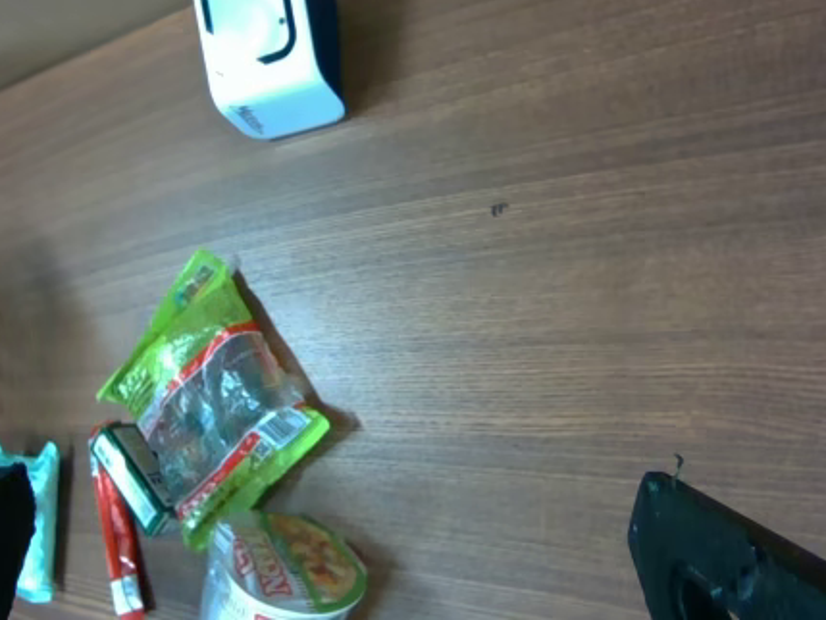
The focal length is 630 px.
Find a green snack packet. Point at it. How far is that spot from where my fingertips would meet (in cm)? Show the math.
Where the fingertips would meet: at (329, 501), depth ≈ 9.5 cm
Green snack packet: at (228, 424), depth ≈ 41.9 cm
Forward = object depth − fingertip depth = 41.9 − 9.5 = 32.4 cm
Right of the fingertips ≈ -6.9 cm
Down from the fingertips ≈ 6.8 cm
Total distance = √(forward² + right² + down²) = √(32.4² + (-6.9)² + 6.8²) = 33.8 cm
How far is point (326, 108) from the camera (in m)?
0.449
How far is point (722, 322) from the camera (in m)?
0.318
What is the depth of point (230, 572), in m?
0.339
